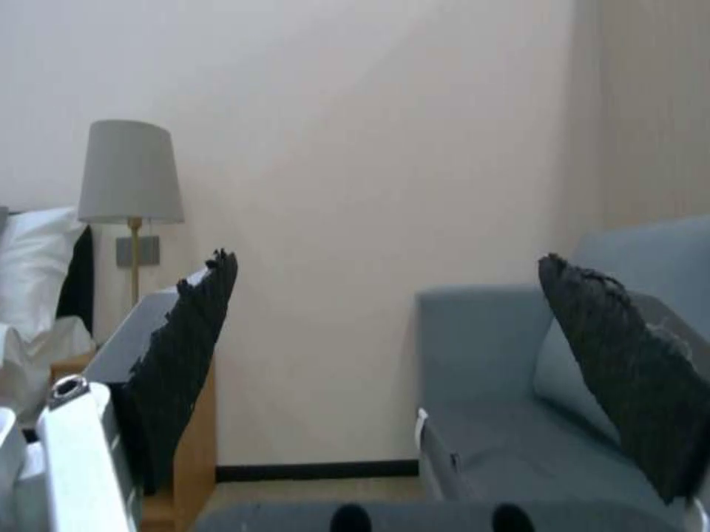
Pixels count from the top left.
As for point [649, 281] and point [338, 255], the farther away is point [338, 255].
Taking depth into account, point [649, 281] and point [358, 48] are 1.14 m apart.
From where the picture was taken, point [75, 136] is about 1.44 m away.
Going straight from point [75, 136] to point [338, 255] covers 1.12 m.
